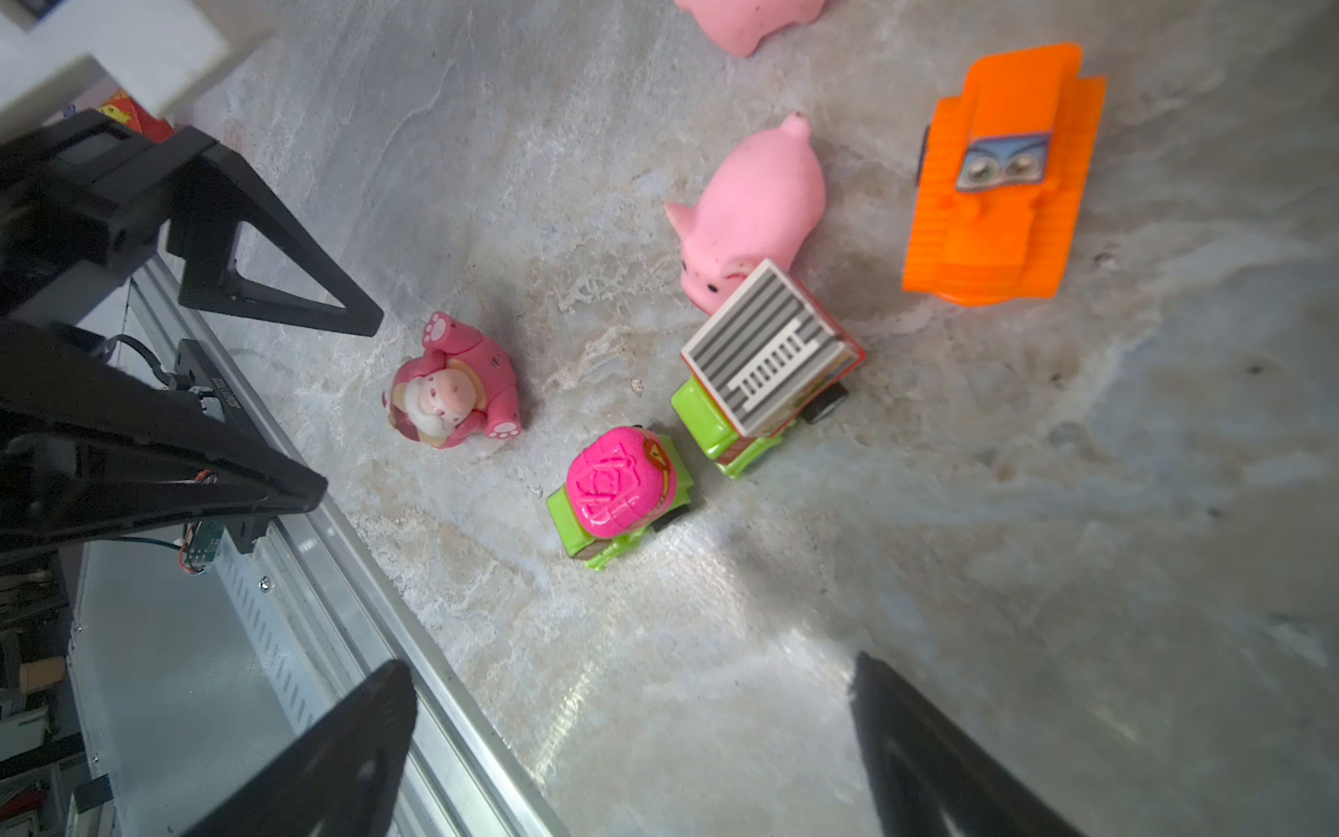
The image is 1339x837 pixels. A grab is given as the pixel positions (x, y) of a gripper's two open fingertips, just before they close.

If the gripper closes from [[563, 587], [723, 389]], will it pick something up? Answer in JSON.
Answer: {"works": false, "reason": "blocked"}

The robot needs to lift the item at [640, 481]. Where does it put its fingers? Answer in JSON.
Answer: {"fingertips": [[592, 437], [663, 578]]}

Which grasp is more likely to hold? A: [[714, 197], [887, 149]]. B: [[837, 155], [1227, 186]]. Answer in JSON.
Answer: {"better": "B", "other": "misses"}

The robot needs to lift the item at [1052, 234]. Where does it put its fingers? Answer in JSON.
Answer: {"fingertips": [[863, 214], [1156, 181]]}

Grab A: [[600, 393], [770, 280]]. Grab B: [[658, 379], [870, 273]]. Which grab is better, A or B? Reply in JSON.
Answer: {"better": "B", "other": "finger_hits_object"}

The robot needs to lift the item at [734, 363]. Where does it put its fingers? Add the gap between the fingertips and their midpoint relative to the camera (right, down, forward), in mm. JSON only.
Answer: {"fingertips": [[725, 254], [818, 524]], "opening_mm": 77, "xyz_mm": [37, -10, 131]}

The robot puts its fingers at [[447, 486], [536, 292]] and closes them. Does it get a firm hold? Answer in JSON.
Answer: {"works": true}

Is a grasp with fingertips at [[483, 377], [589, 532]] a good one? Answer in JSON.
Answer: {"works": false, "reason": "finger_hits_object"}

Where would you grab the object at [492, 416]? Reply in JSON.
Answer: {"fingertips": [[485, 475], [495, 296]]}

